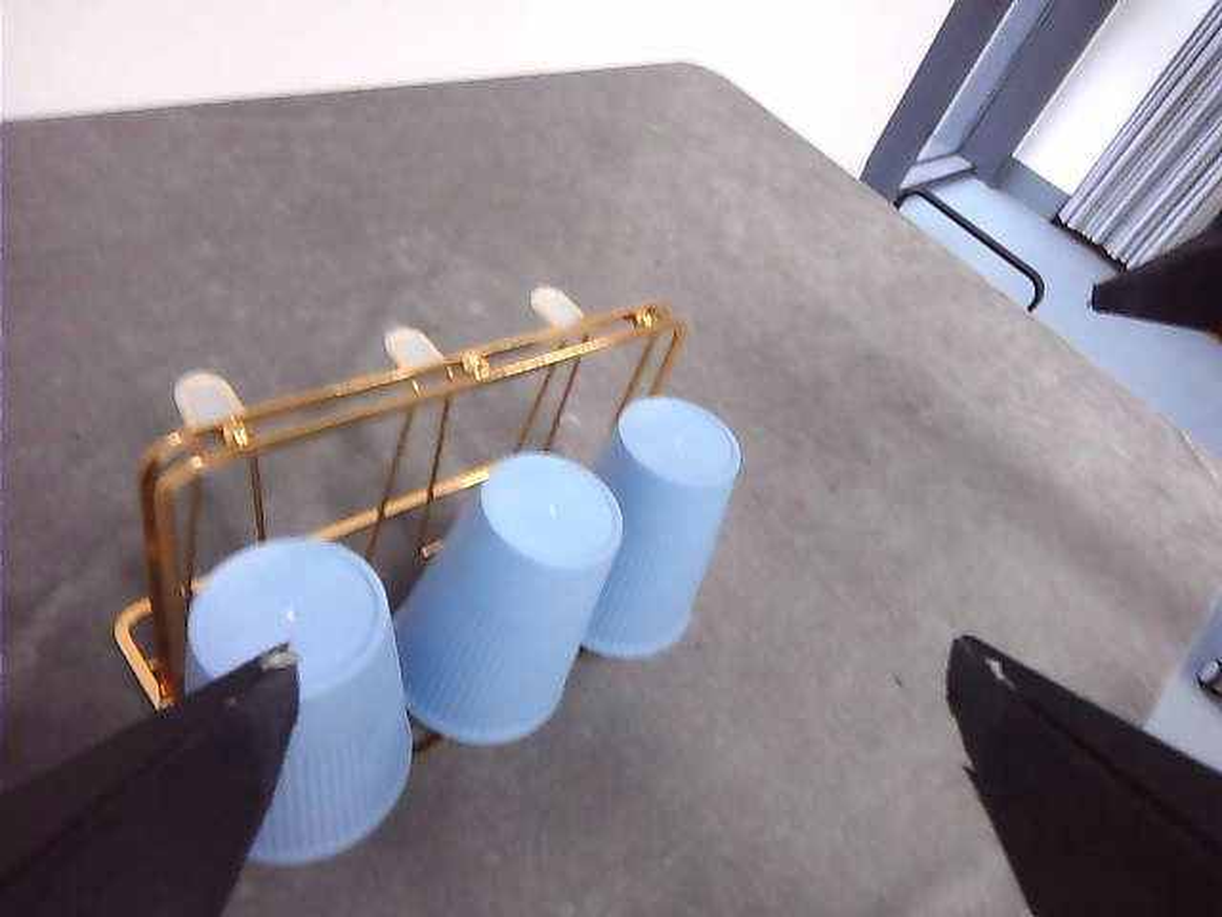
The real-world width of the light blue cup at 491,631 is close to 70mm.
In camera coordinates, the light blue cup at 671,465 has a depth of 370mm.
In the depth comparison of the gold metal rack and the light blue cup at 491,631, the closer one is the light blue cup.
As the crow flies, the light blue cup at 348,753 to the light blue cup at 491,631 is 69mm.
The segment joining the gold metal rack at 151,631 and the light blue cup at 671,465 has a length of 250mm.
